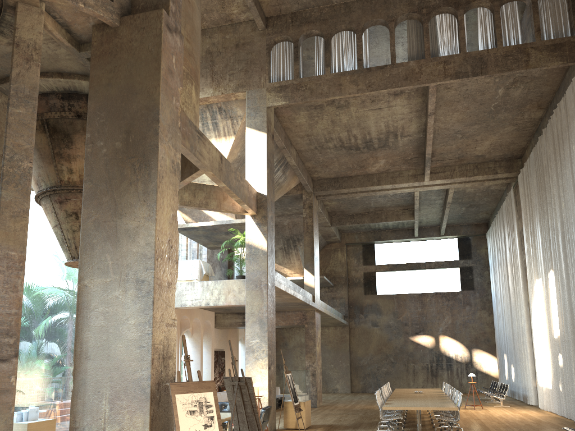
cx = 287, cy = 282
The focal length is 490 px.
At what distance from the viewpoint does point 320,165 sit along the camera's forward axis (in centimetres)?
1933

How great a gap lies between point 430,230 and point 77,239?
74.8ft

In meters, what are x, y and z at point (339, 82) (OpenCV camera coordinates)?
(1.40, -5.37, 13.29)

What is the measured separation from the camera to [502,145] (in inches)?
695

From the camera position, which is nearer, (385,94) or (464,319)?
(385,94)

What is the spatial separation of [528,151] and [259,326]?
12191 mm

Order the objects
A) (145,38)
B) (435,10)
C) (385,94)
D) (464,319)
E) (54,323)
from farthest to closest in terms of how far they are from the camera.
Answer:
1. (54,323)
2. (464,319)
3. (385,94)
4. (435,10)
5. (145,38)

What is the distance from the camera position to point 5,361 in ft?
18.5

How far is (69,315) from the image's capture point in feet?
160

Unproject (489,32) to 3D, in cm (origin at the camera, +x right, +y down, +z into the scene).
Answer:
(525, -649, 1281)

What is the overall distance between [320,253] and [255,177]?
16565 mm

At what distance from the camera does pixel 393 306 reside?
93.5ft

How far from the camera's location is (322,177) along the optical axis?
2051 cm

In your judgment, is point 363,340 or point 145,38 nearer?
point 145,38

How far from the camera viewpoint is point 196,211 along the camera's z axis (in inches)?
645

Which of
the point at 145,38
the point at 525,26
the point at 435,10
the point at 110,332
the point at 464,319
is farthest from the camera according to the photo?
the point at 464,319

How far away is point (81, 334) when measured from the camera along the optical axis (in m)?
6.18

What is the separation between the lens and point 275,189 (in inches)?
762

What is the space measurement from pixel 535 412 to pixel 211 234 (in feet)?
41.0

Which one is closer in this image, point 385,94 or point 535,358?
point 385,94

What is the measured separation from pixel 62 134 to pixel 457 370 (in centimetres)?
2396

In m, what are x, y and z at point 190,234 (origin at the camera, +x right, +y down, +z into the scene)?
(-3.35, -1.64, 17.05)

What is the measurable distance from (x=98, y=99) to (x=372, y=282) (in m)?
23.7
